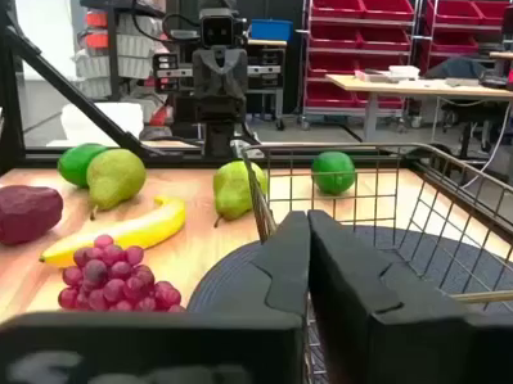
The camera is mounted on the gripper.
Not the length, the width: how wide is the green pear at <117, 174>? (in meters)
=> 0.077 meters, roughly.
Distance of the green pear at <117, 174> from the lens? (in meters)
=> The depth is 0.571 meters.
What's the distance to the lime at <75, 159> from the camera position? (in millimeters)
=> I'd estimate 616 millimeters.
